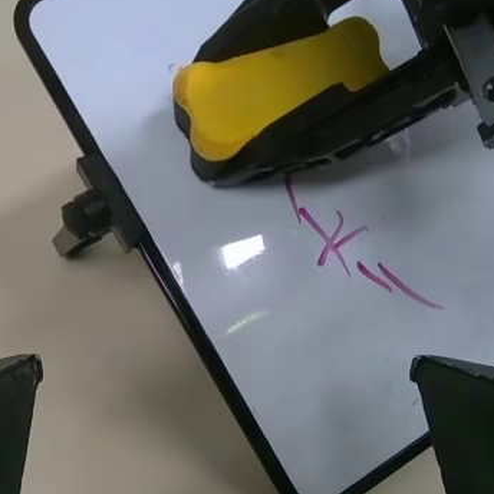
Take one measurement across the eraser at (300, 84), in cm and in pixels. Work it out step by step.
Actual span ~ 6.1 cm
Edges: (188, 117), (383, 61)
Span in pixels = sqrt((383 - 188)**2 + (117 - 61)**2) = 203 px
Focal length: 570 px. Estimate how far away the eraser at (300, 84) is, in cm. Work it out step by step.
Distance from the camera = focal length * actual span / span in pixels = 570 * 6.1 / 203 = 17.1 cm
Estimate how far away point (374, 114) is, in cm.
15.3
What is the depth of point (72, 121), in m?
0.181
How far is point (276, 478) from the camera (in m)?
0.178
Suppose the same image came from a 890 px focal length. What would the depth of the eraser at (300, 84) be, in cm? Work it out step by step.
Distance from the camera = focal length * actual span / span in pixels = 890 * 6.1 / 203 = 26.7 cm
